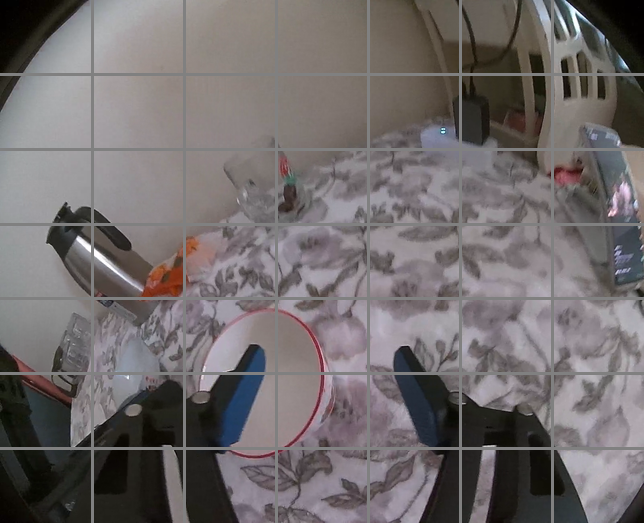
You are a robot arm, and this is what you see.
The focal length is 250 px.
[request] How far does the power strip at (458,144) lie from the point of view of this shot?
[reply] 26.8 centimeters.
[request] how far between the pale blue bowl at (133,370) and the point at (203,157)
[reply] 38.7 centimeters.
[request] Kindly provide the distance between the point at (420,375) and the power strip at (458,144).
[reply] 32.5 centimeters.
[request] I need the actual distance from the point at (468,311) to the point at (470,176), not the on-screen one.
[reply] 19.3 centimeters.
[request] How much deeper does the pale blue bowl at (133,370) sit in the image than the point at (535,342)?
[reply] 13.5 centimeters.
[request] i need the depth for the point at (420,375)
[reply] 8.6 centimeters.
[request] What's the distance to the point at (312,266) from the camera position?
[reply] 28.0 centimeters.
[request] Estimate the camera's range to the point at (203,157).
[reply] 37.5 centimeters.
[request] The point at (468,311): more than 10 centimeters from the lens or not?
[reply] Yes.
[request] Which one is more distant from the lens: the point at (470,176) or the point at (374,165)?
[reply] The point at (374,165).
